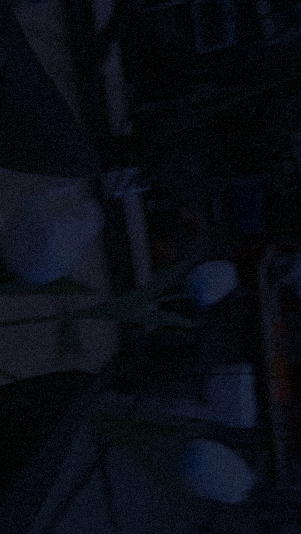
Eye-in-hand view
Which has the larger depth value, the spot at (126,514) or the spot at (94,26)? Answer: The spot at (126,514)
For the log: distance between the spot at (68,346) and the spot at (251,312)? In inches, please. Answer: 123.2 in
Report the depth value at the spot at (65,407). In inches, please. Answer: 3.5 in
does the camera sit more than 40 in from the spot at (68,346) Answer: No
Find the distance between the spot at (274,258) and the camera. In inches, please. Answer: 133.0 in
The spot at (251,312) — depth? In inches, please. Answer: 142.1 in
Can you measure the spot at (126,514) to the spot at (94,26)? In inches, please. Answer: 103.7 in
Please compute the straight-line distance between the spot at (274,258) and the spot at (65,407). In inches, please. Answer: 135.3 in
